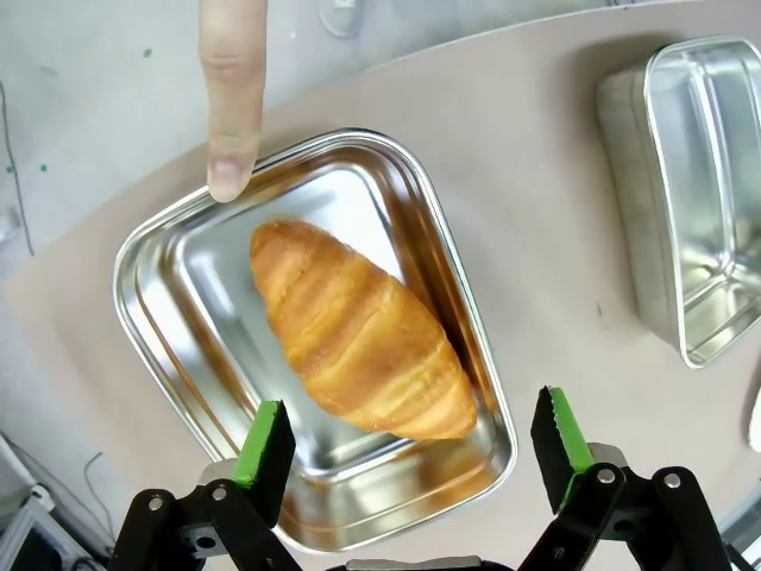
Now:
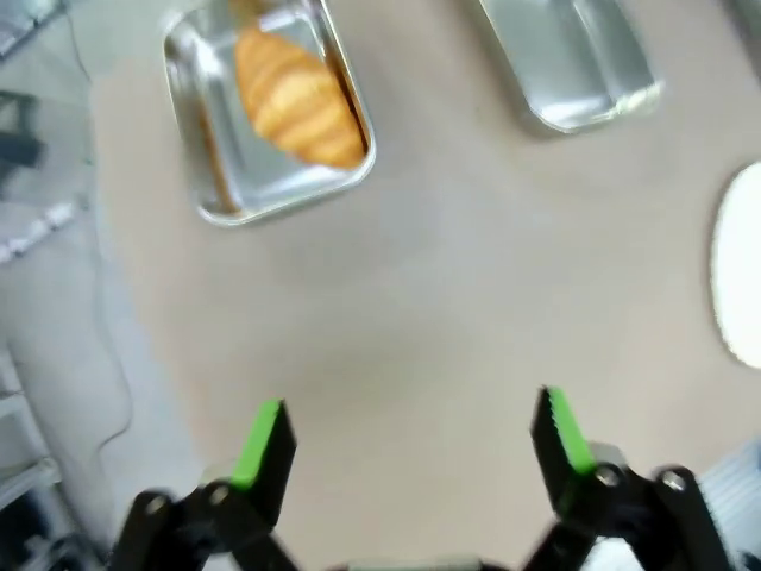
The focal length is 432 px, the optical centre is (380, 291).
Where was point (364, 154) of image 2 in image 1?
[495, 458]
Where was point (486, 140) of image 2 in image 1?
[601, 341]
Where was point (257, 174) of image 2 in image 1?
[319, 430]
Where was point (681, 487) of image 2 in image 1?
on the gripper
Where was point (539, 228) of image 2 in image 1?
[631, 415]
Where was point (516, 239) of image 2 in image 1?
[609, 431]
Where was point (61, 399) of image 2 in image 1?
[37, 427]
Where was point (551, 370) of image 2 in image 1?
hidden
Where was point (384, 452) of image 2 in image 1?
out of view
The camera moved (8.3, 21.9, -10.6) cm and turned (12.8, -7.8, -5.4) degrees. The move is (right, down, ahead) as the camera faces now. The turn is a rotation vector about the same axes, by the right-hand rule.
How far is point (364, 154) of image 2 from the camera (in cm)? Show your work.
Match in image 1: (495, 458)
Lens distortion: too large to triangulate
Depth ≈ 27.2 cm
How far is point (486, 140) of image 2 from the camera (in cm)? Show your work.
Match in image 1: (601, 341)
Lens distortion: too large to triangulate
Depth ≈ 32.2 cm
